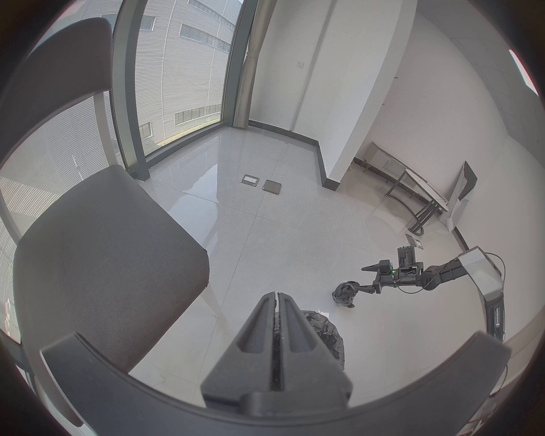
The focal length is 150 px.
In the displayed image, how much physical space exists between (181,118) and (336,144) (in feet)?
4.804

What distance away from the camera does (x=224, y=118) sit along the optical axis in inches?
68.70

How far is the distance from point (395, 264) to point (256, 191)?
1.136 meters

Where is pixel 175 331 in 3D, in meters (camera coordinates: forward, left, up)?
(0.369, 0.332, -0.390)

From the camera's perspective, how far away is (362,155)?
79.21 inches

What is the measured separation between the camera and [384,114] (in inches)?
58.25

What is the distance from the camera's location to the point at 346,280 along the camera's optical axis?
68.2 centimetres

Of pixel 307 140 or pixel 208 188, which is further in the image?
pixel 307 140

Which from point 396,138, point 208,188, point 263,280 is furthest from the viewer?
point 396,138

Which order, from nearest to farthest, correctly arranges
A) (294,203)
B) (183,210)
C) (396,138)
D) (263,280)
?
1. (263,280)
2. (183,210)
3. (294,203)
4. (396,138)

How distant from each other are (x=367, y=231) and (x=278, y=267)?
2.610ft

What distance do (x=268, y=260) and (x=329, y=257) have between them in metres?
0.343

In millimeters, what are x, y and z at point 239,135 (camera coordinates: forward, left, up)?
(1647, 410, 1037)

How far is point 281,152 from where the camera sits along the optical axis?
5.167 feet

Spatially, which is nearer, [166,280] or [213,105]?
[166,280]

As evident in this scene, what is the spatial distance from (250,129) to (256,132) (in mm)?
139

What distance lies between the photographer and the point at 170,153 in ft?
3.345

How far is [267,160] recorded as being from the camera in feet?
4.347

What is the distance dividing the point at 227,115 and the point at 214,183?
56.80 inches

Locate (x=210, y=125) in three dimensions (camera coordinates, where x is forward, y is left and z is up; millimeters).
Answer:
(1541, 757, 1146)

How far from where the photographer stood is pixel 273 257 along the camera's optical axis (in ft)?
2.221

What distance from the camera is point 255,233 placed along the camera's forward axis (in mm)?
743

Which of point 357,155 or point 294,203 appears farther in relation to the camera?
point 357,155
